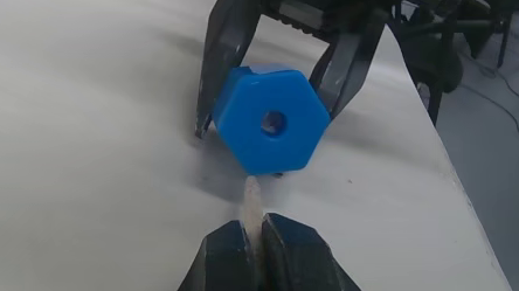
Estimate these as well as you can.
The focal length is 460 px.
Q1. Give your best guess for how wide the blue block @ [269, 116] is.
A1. 1.2 in

